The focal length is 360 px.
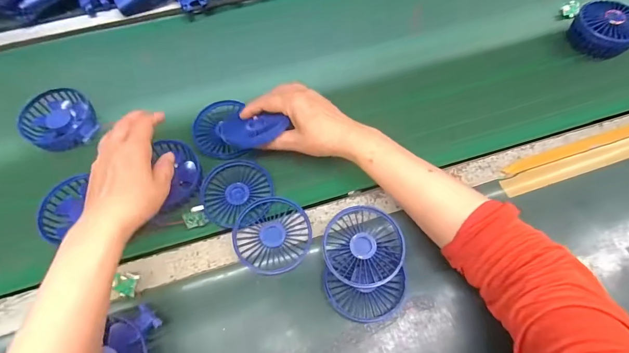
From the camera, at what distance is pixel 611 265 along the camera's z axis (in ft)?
1.301

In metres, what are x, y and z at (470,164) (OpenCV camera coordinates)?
(0.193, -0.015, 0.452)

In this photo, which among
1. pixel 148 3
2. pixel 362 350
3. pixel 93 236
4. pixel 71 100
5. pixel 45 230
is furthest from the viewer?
pixel 148 3

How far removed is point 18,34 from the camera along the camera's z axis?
1.885ft

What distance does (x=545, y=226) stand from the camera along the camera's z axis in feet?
1.378

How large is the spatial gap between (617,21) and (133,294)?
2.288ft

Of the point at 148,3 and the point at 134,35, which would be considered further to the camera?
the point at 134,35

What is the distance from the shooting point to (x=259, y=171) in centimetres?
45.8

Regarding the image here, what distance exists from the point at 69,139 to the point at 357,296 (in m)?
0.416

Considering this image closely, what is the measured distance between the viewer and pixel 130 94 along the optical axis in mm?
727

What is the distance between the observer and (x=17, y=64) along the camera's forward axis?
0.614 metres

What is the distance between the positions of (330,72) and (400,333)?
477 millimetres

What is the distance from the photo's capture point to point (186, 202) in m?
0.443

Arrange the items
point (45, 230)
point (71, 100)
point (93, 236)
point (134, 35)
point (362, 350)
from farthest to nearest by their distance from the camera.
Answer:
1. point (134, 35)
2. point (71, 100)
3. point (45, 230)
4. point (362, 350)
5. point (93, 236)

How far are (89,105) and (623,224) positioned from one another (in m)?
0.678

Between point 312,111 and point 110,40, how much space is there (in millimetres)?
494

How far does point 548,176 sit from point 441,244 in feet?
0.541

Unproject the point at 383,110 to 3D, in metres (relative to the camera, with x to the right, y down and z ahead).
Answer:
(0.124, -0.118, 0.649)

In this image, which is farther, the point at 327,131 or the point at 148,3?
the point at 148,3

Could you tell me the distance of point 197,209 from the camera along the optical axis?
42.5 centimetres

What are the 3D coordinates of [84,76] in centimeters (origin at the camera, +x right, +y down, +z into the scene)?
(-42.6, -18.5, 67.3)

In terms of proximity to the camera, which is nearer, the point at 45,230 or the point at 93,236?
the point at 93,236

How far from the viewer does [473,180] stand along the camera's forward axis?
1.457 feet
